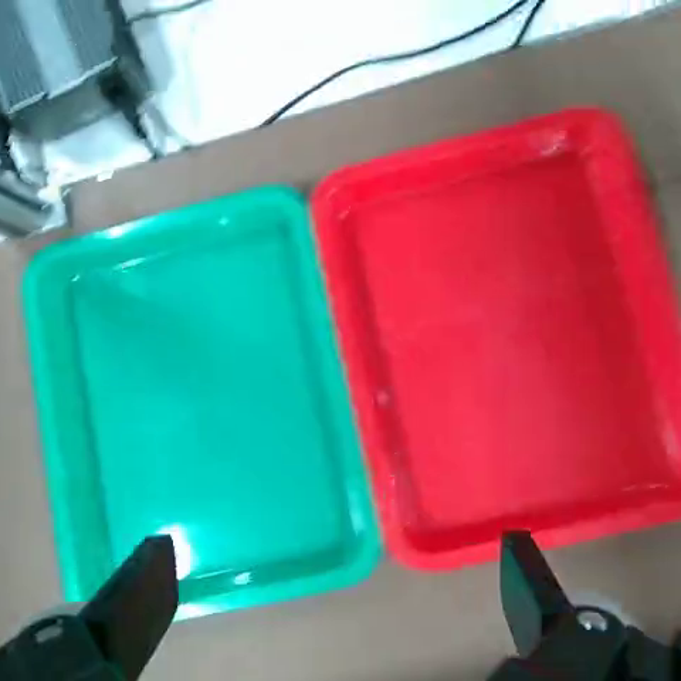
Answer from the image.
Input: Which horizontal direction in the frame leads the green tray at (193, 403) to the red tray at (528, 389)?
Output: right
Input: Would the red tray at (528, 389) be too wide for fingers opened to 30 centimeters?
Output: no
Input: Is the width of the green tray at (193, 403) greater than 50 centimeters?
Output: no
